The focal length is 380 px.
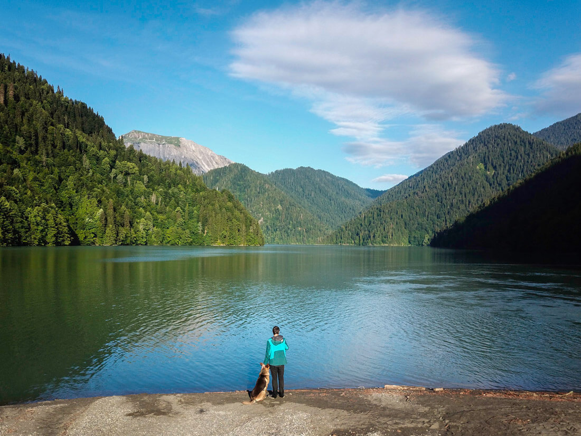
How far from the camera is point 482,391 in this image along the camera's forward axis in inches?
860

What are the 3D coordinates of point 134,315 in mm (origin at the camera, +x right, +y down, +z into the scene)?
(-17120, 10660, 41875)

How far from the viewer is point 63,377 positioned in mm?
23828

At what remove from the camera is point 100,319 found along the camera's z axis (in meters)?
38.9

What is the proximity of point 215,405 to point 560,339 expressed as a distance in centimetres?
3209

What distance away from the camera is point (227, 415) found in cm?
1694

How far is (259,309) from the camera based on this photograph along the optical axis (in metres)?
47.7

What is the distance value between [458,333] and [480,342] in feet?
11.3

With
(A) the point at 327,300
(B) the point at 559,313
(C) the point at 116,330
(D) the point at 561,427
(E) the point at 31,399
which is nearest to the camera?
(D) the point at 561,427

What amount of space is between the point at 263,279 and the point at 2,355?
54438 mm

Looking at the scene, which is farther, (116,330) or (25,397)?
(116,330)

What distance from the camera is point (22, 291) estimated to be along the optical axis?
2046 inches

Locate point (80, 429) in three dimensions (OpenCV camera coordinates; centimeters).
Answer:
(-837, 842, 1522)

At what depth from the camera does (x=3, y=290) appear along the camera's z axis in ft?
174

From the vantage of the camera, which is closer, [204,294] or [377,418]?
[377,418]

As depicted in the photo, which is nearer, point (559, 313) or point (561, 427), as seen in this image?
point (561, 427)

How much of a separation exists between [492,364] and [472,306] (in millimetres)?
24659

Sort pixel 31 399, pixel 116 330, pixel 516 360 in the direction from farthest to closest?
pixel 116 330, pixel 516 360, pixel 31 399

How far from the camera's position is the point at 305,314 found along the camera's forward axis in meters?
45.4

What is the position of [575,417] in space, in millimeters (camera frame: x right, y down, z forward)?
(12304, 8605, 16453)

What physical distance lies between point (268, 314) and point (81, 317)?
19.7 meters

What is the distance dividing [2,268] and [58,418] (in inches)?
3053

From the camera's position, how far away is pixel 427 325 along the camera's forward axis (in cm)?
4012
